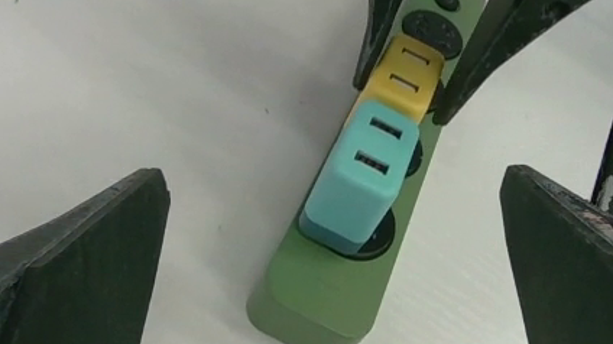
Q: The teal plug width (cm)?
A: 2.7
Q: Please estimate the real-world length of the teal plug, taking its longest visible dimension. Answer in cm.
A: 5.7
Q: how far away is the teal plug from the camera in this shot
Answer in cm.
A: 21.2
